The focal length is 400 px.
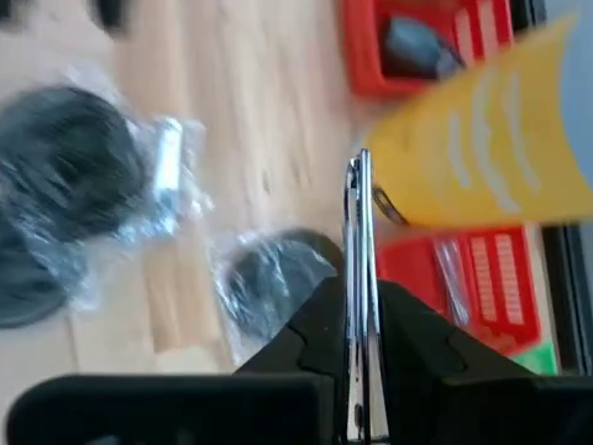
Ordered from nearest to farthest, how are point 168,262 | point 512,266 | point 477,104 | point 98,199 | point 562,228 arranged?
1. point 477,104
2. point 98,199
3. point 168,262
4. point 512,266
5. point 562,228

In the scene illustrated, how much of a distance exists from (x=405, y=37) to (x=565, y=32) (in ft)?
0.53

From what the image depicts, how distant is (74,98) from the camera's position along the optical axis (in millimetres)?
258

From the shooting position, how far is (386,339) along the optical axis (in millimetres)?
82

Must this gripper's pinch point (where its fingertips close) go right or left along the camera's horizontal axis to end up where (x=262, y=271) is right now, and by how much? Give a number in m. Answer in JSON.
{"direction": "left", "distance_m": 0.042}

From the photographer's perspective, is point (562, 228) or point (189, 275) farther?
point (562, 228)

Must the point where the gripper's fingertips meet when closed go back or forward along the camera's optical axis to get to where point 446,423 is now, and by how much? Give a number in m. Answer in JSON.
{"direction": "back", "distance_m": 0.053}

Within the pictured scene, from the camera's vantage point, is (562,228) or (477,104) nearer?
(477,104)

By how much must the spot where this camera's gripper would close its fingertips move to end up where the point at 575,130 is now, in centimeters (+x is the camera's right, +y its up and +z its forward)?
(9.9, 5.8, 5.2)

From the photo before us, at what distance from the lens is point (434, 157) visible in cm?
23.8

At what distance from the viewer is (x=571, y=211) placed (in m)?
0.19

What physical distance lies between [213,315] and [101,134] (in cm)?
13.8

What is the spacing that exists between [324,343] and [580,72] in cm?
16.3

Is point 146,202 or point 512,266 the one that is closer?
point 146,202

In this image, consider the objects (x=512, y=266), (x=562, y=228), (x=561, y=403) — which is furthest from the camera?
(x=562, y=228)

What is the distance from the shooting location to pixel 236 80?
305mm

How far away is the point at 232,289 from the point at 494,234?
0.24 metres

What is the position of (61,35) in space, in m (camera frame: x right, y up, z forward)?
(-0.148, 0.118, 0.263)

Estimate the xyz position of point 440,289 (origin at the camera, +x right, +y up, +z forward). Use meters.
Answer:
(0.132, -0.062, 0.360)

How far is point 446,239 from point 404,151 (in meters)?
0.13

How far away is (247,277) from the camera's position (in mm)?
291

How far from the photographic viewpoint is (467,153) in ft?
0.70

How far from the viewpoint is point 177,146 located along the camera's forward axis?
0.927 ft

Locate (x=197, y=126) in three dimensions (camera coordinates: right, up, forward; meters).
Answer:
(-0.070, 0.068, 0.291)

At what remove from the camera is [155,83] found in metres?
0.28

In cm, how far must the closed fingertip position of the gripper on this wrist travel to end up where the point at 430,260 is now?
27.0

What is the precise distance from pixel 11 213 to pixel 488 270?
1.194 ft
